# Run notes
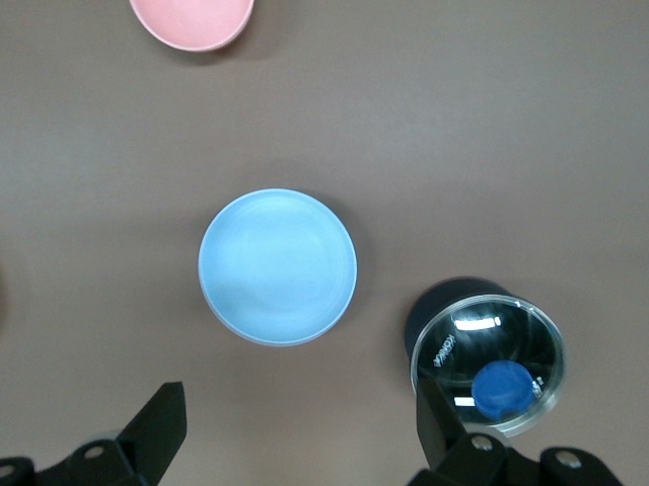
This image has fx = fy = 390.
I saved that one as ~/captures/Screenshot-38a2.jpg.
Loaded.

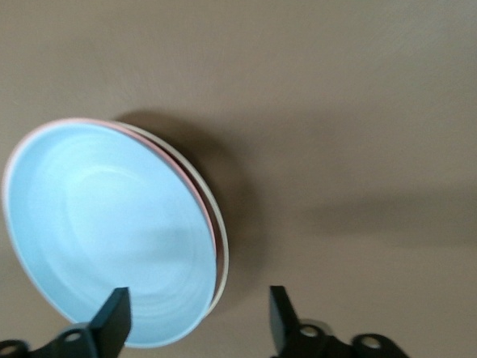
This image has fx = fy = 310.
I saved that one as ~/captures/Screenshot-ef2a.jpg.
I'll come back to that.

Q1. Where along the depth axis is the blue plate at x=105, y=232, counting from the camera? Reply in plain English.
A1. Somewhere near 269 millimeters.

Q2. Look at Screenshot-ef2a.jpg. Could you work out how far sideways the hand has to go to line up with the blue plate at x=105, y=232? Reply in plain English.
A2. Best guess: 87 millimeters to the left.

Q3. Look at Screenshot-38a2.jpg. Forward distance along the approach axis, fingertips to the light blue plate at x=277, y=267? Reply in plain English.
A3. About 349 millimeters.

